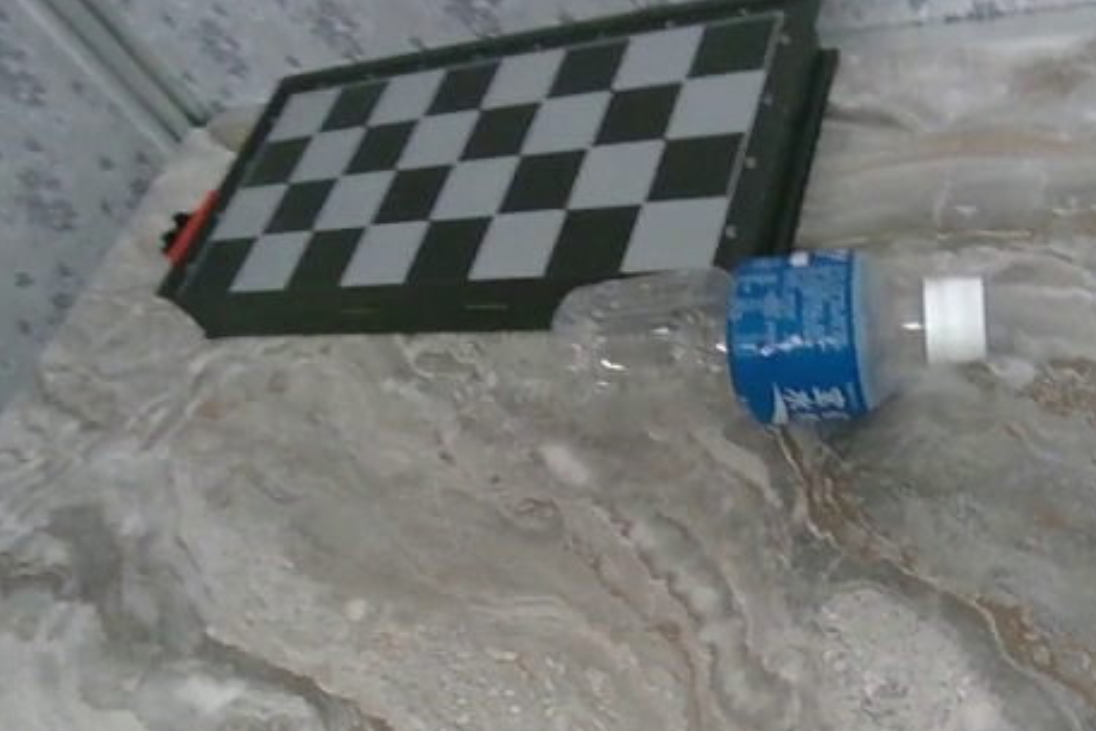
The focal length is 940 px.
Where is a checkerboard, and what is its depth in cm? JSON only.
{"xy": [462, 186], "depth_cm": 47.7}
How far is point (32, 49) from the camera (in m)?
0.661
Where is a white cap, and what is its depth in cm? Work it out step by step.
Location: (950, 299)
Edges: (952, 277), (956, 361)
Apparent span = √((956 − 952)² + (361 − 277)²) = 84 px
Real span ≈ 3.0 cm
Depth = focal length × real span ÷ apparent span = 940 × 3.0 ÷ 84 = 33.6 cm
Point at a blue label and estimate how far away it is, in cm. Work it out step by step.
Location: (799, 364)
Edges: (795, 257), (802, 420)
Apparent span = √((802 − 795)² + (420 − 257)²) = 163 px
Real span ≈ 5.9 cm
Depth = focal length × real span ÷ apparent span = 940 × 5.9 ÷ 163 = 34.0 cm
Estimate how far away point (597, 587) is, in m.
0.379
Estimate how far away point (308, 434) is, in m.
0.490
